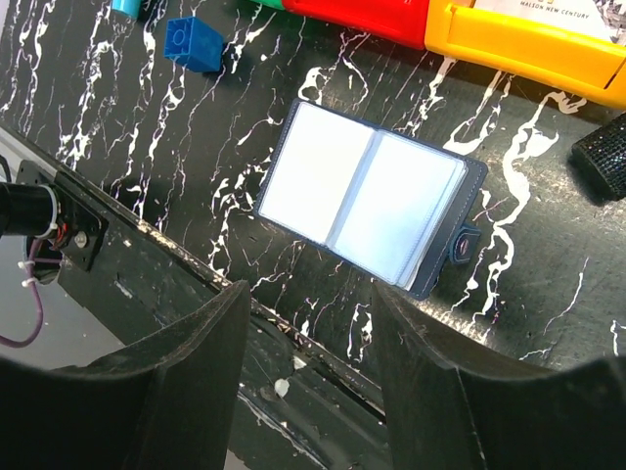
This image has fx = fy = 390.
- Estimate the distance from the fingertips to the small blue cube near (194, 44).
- My estimate: 27.5 centimetres.
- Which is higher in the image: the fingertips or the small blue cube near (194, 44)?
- The small blue cube near (194, 44) is higher in the image.
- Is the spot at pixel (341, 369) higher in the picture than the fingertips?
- No.
